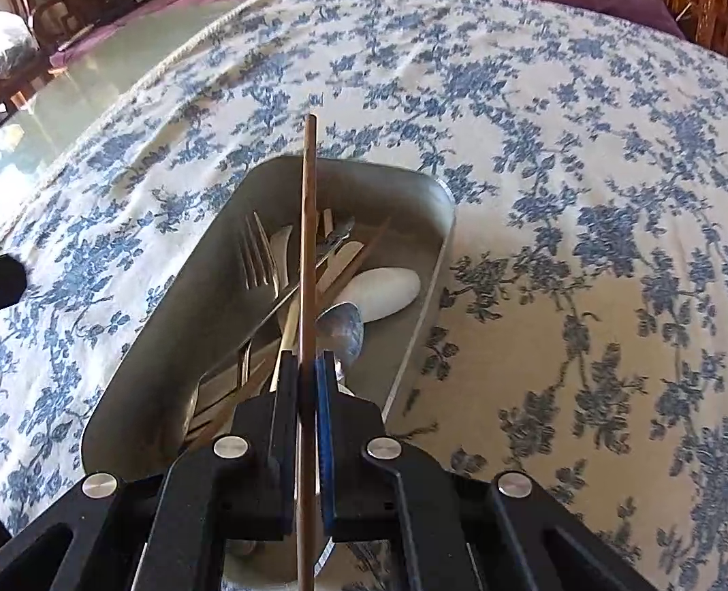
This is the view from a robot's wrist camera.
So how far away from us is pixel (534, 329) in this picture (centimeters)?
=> about 21.9 centimeters
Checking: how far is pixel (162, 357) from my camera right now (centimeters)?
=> about 19.3 centimeters
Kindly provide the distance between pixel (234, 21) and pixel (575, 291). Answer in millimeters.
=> about 615 millimeters
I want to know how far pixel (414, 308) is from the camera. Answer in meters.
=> about 0.233 meters
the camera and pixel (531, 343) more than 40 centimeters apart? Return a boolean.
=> false
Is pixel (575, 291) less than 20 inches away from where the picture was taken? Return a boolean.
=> true
